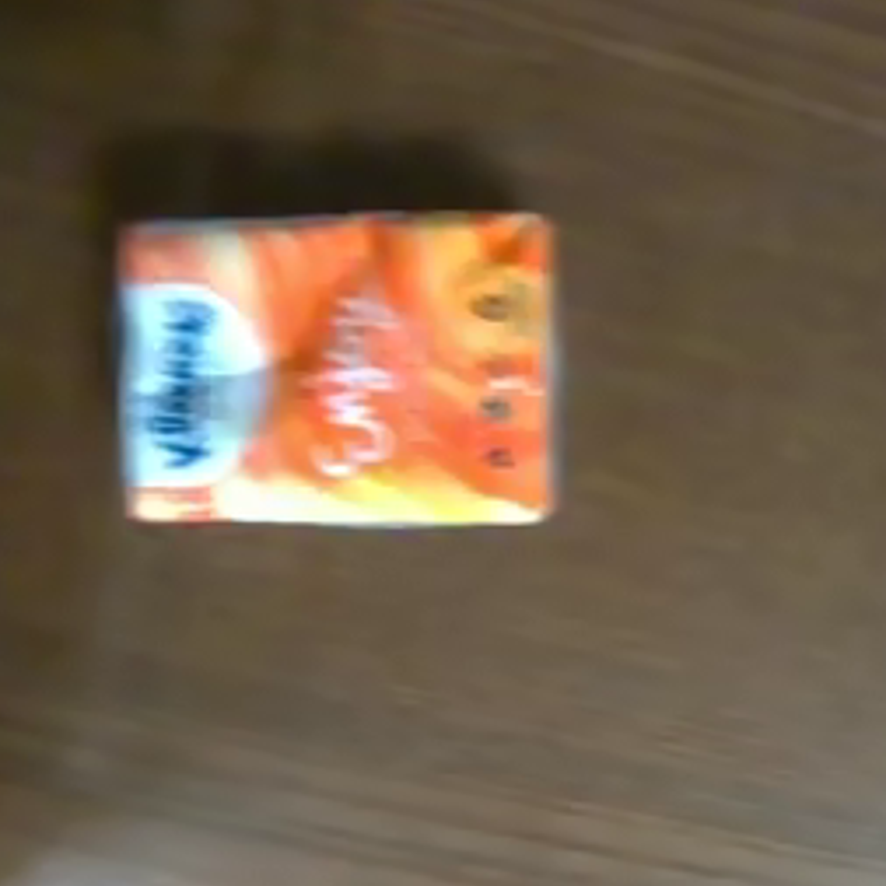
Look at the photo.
At full length, the small orange box measures close to 7.5cm.
Width-wise, the small orange box comes in at 5.2cm.
